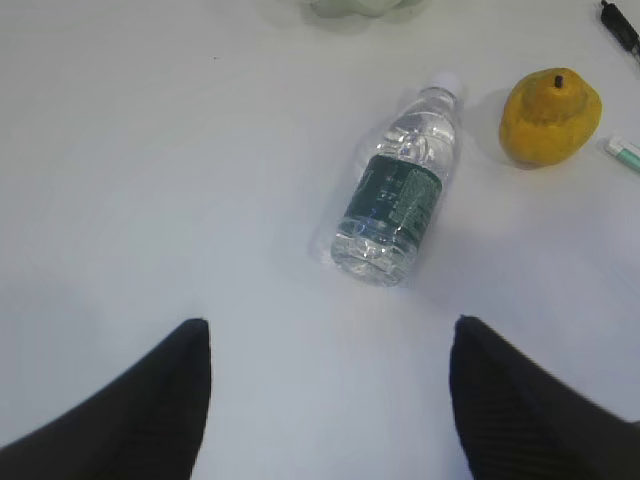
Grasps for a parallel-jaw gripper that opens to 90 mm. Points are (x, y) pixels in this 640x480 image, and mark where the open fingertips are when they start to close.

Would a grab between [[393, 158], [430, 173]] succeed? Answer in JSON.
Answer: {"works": false, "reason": "too_narrow"}

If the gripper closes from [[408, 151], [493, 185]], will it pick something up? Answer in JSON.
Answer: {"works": false, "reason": "finger_hits_object"}

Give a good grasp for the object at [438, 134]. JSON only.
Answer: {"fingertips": [[361, 155], [458, 190]]}

